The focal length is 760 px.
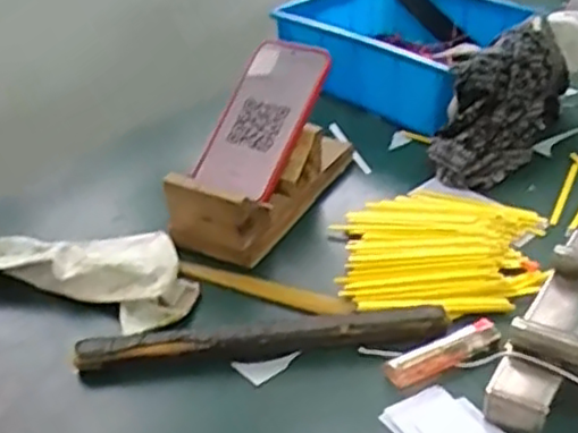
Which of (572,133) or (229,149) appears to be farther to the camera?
(572,133)

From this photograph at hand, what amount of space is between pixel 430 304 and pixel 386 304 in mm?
33

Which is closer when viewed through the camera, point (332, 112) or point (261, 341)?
point (261, 341)

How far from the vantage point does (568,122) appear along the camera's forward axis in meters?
0.784

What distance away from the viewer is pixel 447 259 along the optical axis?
58.9cm

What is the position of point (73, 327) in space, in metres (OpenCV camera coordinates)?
(-0.161, 0.083, 0.560)

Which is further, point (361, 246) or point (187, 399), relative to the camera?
point (361, 246)

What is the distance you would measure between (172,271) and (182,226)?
6.0 cm

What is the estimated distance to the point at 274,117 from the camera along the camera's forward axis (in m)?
0.680

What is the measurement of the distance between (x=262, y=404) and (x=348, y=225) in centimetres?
19.7

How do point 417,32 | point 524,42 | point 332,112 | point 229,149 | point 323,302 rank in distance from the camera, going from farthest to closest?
point 417,32, point 332,112, point 524,42, point 229,149, point 323,302

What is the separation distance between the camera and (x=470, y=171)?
0.699 metres

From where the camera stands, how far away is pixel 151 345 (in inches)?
20.61

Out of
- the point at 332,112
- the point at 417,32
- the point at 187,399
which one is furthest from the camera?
the point at 417,32

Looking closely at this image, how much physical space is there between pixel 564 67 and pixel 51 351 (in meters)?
0.552

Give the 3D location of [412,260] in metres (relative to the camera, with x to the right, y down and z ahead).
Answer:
(0.096, 0.034, 0.592)

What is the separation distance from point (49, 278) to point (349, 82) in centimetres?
40.4

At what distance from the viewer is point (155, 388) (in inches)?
20.35

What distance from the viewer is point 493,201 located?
669 mm

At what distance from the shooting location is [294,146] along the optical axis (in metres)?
0.666

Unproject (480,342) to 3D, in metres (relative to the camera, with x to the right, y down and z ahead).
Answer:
(0.132, 0.087, 0.525)

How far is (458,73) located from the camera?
71.3 centimetres

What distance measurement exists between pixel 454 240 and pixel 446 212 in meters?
0.043
